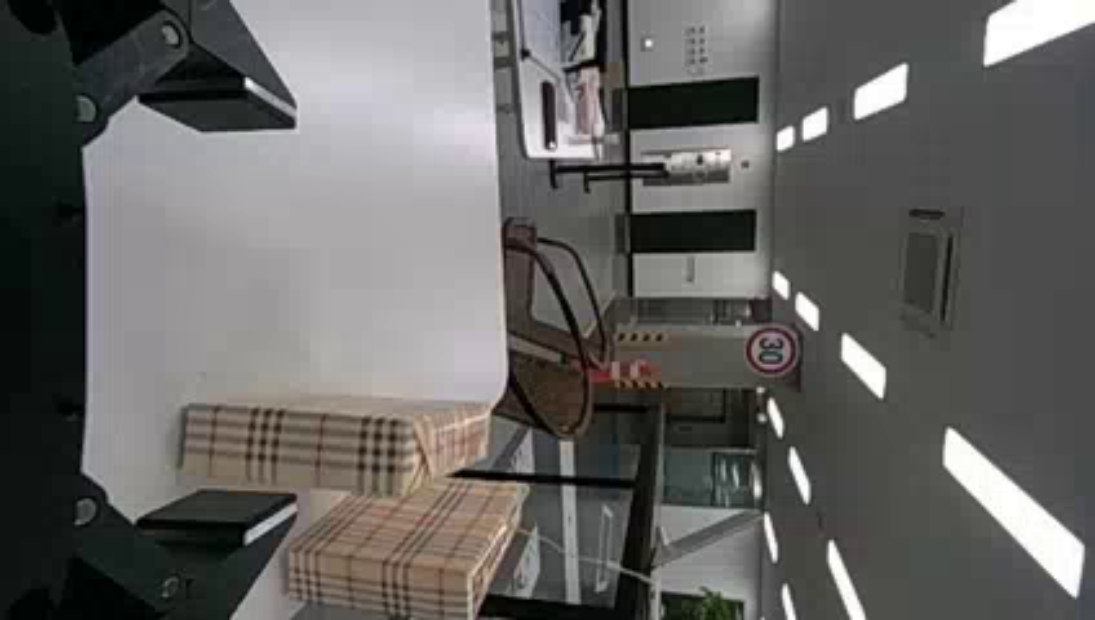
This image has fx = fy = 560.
As for the round red-rimmed sign and the plaid box located at (370, 445), the farther away is the round red-rimmed sign.
The round red-rimmed sign is approximately 42cm in width.
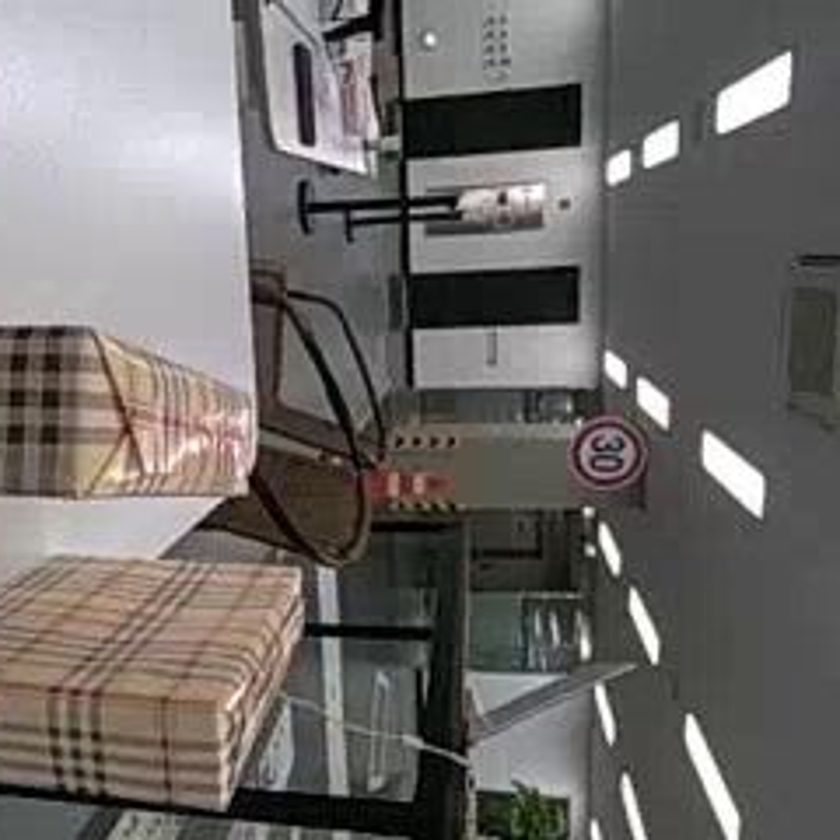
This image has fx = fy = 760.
As for the round red-rimmed sign and the plaid box located at (19, 411), the farther away is the round red-rimmed sign.
